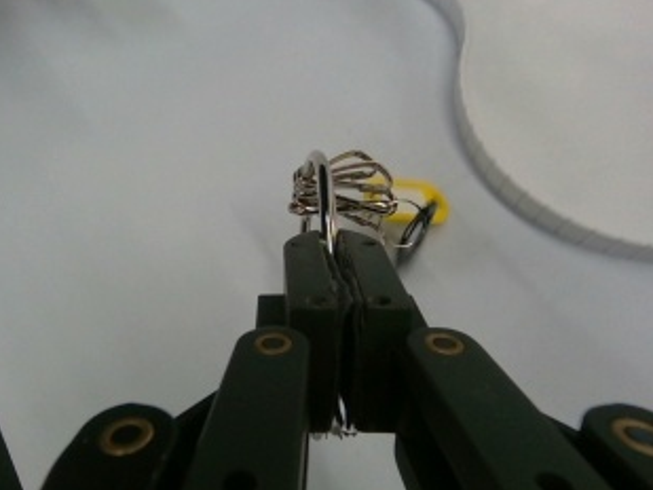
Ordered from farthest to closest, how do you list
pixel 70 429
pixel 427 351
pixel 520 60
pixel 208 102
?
1. pixel 208 102
2. pixel 520 60
3. pixel 70 429
4. pixel 427 351

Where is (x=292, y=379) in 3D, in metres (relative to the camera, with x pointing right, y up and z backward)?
(-0.005, -0.019, -0.063)

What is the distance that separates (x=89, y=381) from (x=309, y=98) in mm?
181

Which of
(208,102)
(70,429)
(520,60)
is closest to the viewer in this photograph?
(70,429)

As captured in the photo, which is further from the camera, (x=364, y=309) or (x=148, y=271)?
(x=148, y=271)

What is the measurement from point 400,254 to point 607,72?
12.8cm

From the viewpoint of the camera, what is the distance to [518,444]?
0.176ft

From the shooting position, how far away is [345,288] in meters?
0.091

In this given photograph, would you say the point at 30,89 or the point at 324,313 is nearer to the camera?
the point at 324,313

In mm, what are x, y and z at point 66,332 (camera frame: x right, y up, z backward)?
(-129, -43, -217)

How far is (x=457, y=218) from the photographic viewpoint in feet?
0.714

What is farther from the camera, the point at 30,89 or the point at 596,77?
the point at 30,89

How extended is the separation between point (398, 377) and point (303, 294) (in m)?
0.022

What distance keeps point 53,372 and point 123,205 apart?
0.090 m

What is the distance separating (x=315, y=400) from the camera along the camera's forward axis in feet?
0.263

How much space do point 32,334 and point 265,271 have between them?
0.122m

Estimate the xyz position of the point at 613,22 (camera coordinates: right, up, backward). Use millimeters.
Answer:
(137, 107, -229)

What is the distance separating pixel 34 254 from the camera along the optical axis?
232mm

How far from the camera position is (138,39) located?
10.76 inches

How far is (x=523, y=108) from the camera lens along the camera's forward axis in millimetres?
218

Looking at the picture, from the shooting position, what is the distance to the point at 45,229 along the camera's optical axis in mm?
237

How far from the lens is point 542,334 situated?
19.8cm

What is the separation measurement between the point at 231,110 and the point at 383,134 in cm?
8.4
